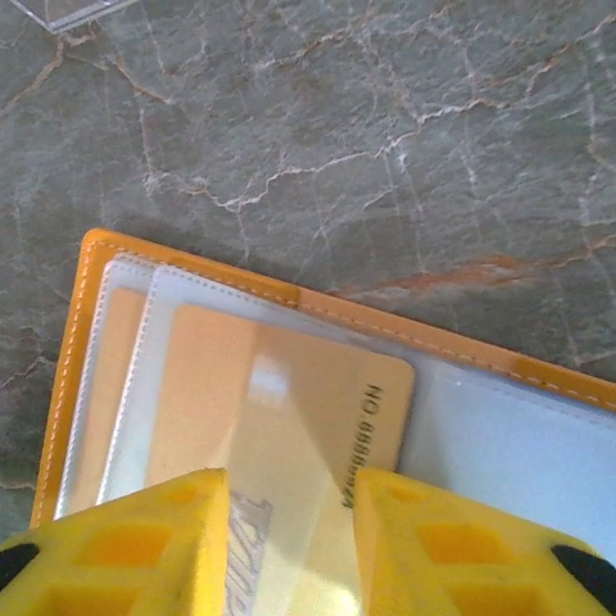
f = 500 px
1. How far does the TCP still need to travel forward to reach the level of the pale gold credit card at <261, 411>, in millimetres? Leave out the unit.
14
